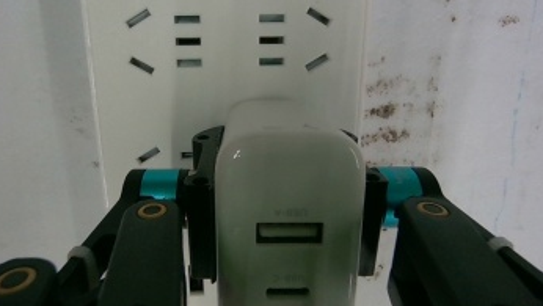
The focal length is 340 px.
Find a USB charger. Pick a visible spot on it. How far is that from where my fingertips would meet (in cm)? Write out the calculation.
Where the fingertips would meet: pixel (261, 154), depth ≈ 11.2 cm
USB charger: pixel (287, 206), depth ≈ 6.7 cm
Ahead = object depth - fingertip depth = 6.7 - 11.2 = -4.5 cm
Right of the fingertips ≈ 0.2 cm
Down from the fingertips ≈ 0.7 cm
Distance = √(ahead² + right² + down²) = √((-4.5)² + 0.2² + 0.7²) = 4.6 cm
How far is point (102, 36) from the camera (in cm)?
10.0
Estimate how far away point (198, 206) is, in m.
0.076
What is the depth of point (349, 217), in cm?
6.7
